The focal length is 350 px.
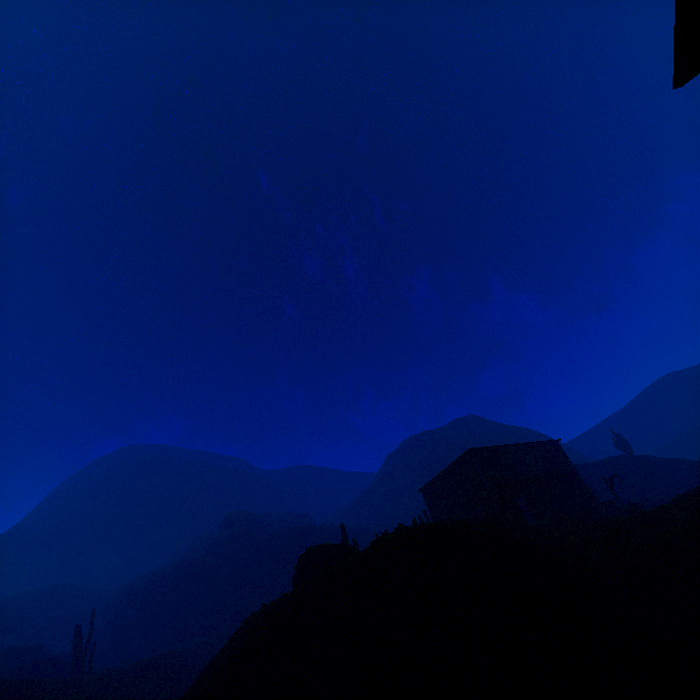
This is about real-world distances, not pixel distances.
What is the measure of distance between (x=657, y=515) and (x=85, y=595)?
240ft

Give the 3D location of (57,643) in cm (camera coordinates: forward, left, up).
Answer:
(4634, 3874, -3889)

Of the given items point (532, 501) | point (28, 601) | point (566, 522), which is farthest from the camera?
point (28, 601)

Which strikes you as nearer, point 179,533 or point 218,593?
point 218,593

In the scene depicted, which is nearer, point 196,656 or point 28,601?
point 196,656

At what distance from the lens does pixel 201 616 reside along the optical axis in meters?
40.4

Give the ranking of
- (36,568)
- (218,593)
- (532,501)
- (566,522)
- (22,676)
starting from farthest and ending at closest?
(36,568)
(218,593)
(22,676)
(532,501)
(566,522)

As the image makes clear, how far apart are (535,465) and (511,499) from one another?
5.35 metres

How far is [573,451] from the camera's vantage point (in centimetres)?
6756

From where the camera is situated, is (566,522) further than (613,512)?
No

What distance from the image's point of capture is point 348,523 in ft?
230

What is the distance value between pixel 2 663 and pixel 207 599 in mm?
18902

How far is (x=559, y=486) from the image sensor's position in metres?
27.6

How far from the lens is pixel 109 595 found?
5206 centimetres

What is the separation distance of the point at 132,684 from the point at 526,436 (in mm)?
65542

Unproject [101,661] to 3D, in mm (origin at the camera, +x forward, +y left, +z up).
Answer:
(39688, 28215, -35285)

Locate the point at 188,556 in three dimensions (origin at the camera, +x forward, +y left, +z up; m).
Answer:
(56.19, 25.90, -33.10)

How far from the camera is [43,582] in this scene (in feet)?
210

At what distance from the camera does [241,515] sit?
191ft

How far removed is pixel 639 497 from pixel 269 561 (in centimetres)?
4430

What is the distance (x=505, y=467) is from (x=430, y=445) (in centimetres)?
4896

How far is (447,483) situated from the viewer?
95.4ft

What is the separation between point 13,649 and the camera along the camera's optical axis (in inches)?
1442
